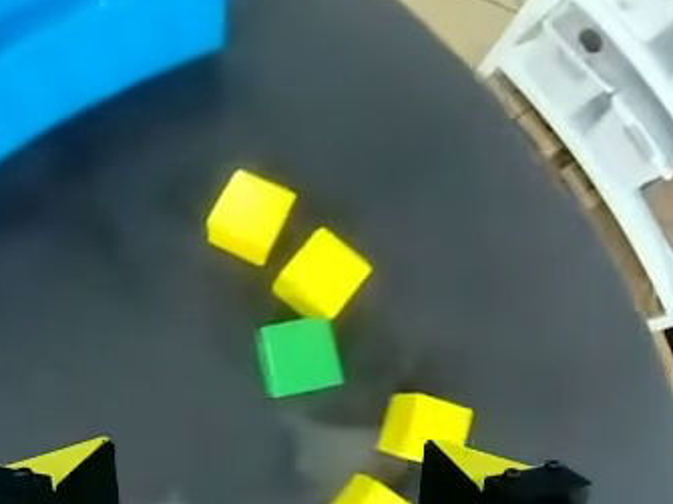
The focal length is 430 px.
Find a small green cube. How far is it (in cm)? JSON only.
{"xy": [300, 362], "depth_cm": 17.3}
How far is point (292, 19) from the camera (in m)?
0.25
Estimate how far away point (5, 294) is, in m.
0.19
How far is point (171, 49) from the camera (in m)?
0.22
